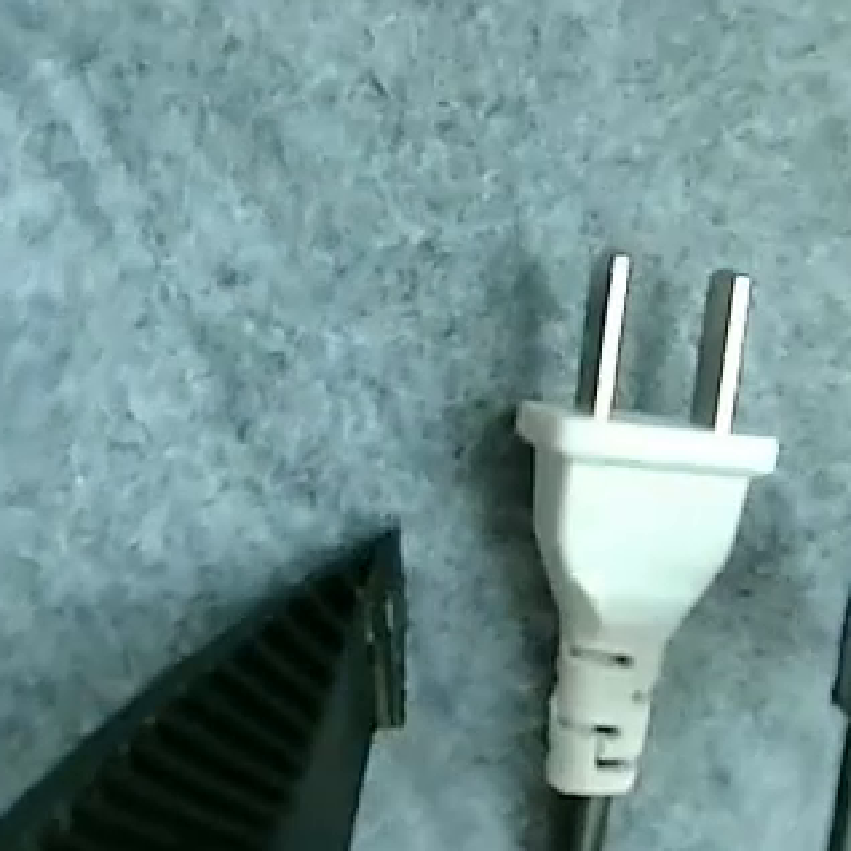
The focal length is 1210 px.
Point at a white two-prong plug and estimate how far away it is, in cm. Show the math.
Pixel: (640, 493)
Edges: (537, 531), (740, 514)
Apparent size = √((740 − 537)² + (531 − 514)²) = 204 px
Physical size ≈ 2.0 cm
Depth = focal length × physical size / apparent size = 1210 × 2.0 / 204 = 11.9 cm
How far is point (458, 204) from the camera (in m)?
0.123
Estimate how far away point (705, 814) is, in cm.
13.2
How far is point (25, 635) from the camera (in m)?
0.114
